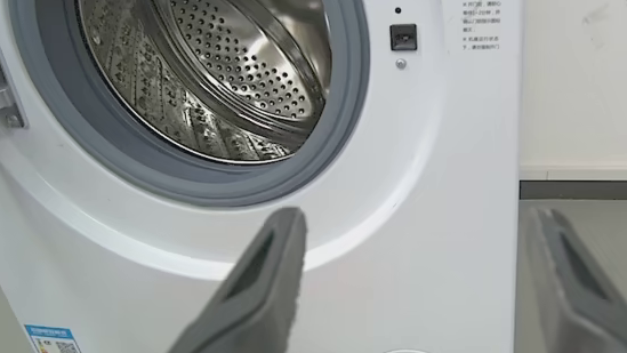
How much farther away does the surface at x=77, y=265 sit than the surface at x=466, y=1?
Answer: That's about 25.9 cm.
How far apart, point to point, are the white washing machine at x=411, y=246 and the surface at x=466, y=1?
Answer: The distance is about 23.8 cm.
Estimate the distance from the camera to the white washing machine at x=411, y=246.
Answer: Around 54.7 cm.
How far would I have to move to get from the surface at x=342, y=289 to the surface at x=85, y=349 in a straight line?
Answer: Roughly 36.9 cm in a straight line.
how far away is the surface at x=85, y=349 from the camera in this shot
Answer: I'd estimate 75.8 cm.
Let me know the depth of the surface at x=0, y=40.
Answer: 59.8 cm or so.
